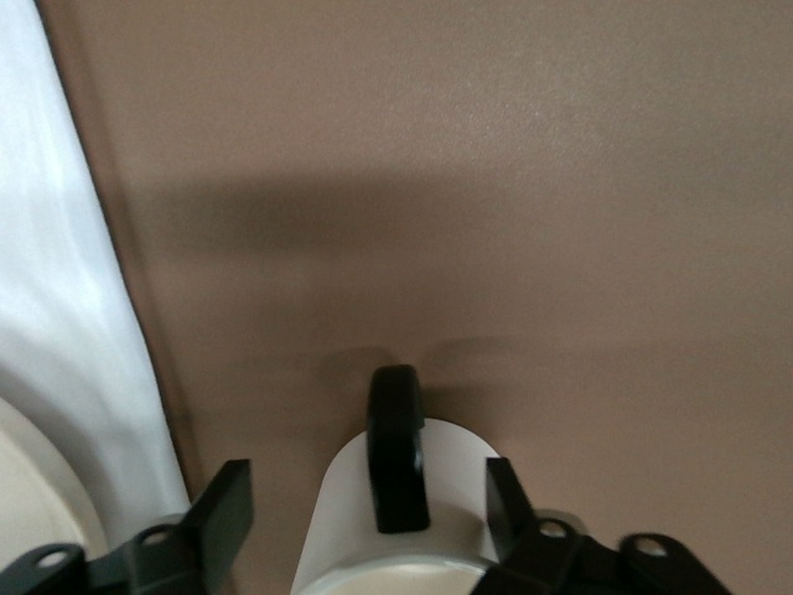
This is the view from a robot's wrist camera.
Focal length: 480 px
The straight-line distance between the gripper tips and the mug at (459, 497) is thirty-two millimetres.
